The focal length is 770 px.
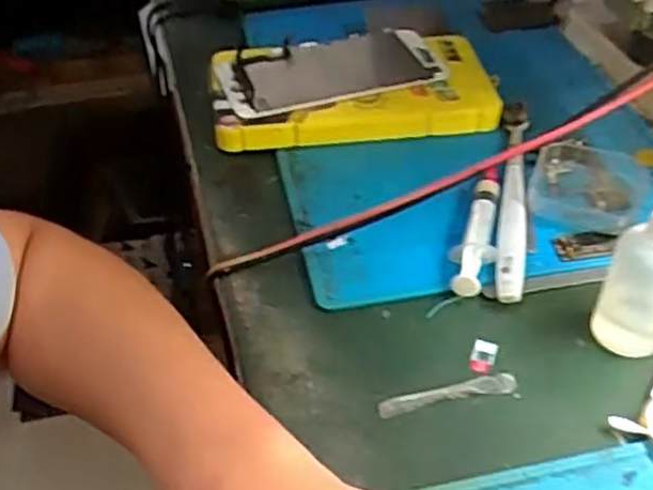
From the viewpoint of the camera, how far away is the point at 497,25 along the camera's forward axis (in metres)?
0.648

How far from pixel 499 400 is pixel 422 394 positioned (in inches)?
1.44

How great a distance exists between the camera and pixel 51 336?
355mm

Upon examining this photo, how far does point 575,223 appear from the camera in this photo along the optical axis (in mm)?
443

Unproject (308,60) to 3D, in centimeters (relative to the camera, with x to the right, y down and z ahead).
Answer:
(-1.3, -13.4, 55.8)

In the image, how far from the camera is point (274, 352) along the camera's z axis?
0.388 metres

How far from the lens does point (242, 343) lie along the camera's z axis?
39.2 centimetres

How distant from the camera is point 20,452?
1223 mm

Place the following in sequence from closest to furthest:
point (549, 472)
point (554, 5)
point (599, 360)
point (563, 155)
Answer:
point (549, 472) → point (599, 360) → point (563, 155) → point (554, 5)

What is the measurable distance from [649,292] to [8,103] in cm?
88.1

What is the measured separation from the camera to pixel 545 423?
353 mm

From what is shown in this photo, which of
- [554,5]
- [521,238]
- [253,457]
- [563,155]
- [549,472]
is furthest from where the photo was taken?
[554,5]

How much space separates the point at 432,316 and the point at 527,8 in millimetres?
346

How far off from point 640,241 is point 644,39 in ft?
0.738

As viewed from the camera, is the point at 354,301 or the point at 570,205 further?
the point at 570,205

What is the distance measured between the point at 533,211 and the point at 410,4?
30.1cm

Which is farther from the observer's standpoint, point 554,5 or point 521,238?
point 554,5

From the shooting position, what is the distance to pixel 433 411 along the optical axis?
1.186 ft

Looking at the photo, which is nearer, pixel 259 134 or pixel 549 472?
pixel 549 472

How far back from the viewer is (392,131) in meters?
0.505

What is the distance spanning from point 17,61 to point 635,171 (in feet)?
2.655

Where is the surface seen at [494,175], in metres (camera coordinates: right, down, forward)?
(0.102, -0.042, 0.468)

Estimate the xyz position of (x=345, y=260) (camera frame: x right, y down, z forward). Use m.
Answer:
(0.011, 0.009, 0.430)
